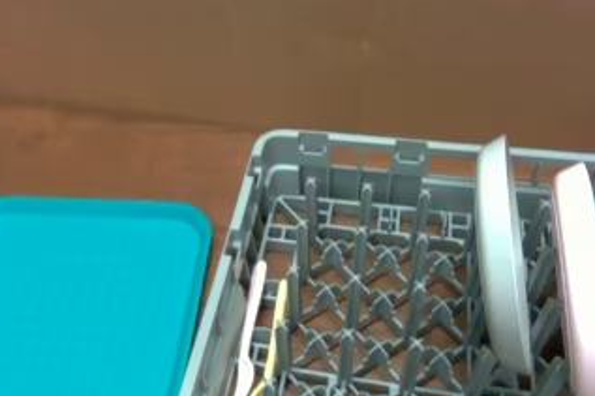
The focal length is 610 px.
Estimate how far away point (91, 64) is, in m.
0.767
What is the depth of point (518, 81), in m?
0.621
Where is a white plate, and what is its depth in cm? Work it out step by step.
Pixel: (500, 231)
Endpoints: (488, 144), (514, 368)
Apparent size = sqrt((514 - 488)^2 + (368 - 144)^2) = 226 px
Real size: about 15.6 cm
Distance from the camera = focal length * real size / apparent size = 610 * 15.6 / 226 = 42.1 cm
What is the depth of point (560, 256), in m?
0.392
